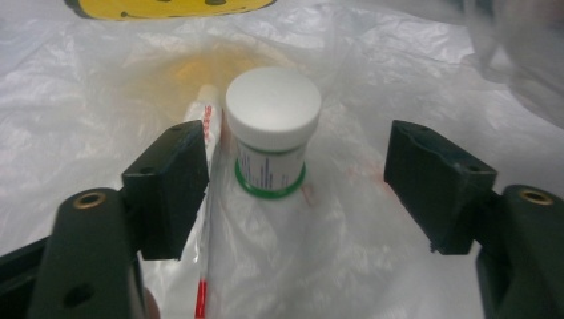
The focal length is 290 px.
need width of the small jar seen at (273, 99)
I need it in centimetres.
The small jar seen at (273, 99) is approximately 3.2 cm in width.
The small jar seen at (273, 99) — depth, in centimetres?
Along the camera's viewing axis, the small jar seen at (273, 99) is 11.9 cm out.
